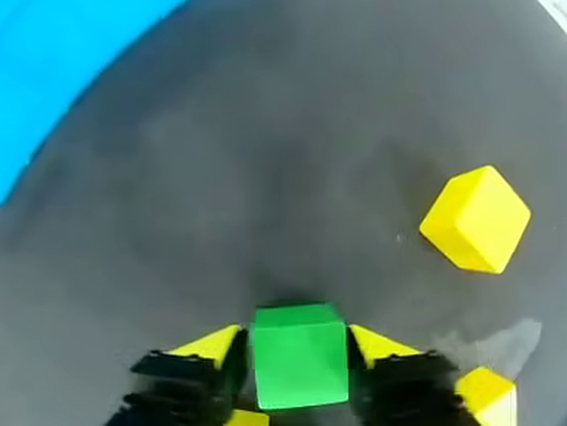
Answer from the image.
Estimate the distance from the camera to the spot at (526, 342). (Unit: inches) Answer in a sentence.
From the lens, the spot at (526, 342) is about 4.3 inches away.
Depth reading at the spot at (137, 226) in inches? Answer in a sentence.
Seen from the camera, the spot at (137, 226) lies at a depth of 4.6 inches.
From the camera's point of view, is the spot at (551, 225) more than 10 inches away?
No.
what is distance of the spot at (506, 388) to the camera
(Unit: inches) Answer in a sentence.
The range from the camera to the spot at (506, 388) is 3.4 inches.
What's the z-distance of the spot at (424, 425) from the camera in inches? Answer in a sentence.
The spot at (424, 425) appears at a camera distance of 2.2 inches.
Is the spot at (481, 222) or the spot at (178, 78) the nearer one? Answer in a sentence.
Of the spot at (481, 222) and the spot at (178, 78), the one in front from the camera's view is the spot at (481, 222).
How far off is the spot at (424, 425) from the spot at (481, 222) in inches? Answer in a sentence.
The vector from the spot at (481, 222) to the spot at (424, 425) has a length of 2.6 inches.
